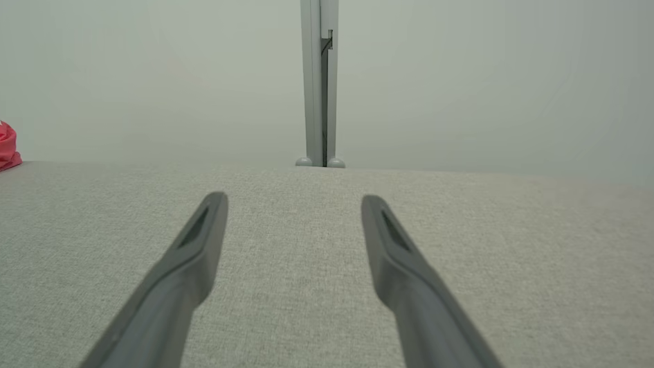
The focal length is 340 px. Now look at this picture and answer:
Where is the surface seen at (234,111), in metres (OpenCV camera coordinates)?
(-0.197, -0.155, 0.707)

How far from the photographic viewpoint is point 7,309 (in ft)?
0.720

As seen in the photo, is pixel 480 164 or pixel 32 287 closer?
pixel 32 287

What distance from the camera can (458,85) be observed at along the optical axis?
639 millimetres

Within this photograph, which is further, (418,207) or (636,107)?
(636,107)

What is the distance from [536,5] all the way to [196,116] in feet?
2.157

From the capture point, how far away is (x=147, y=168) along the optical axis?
0.445 m

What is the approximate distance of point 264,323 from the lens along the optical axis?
0.216 metres

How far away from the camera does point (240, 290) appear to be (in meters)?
0.240

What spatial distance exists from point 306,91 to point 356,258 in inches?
18.65

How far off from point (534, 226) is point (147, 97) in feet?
2.419

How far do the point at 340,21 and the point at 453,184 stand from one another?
0.376 meters

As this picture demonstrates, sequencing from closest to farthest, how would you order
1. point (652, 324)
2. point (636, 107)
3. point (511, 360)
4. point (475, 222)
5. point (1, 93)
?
point (511, 360), point (652, 324), point (475, 222), point (636, 107), point (1, 93)

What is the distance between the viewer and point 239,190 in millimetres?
373

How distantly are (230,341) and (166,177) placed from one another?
0.886ft

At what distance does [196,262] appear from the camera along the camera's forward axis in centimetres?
7.7

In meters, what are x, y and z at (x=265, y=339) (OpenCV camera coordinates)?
(-0.038, 0.096, 0.207)

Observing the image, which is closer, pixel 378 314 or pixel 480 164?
pixel 378 314

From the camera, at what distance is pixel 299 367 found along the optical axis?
193 mm

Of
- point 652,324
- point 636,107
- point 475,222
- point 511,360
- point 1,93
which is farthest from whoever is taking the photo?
point 1,93

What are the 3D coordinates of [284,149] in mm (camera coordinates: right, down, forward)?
(-93, -77, 738)

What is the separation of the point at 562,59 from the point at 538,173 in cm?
21.8

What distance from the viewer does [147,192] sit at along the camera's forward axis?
1.213 feet
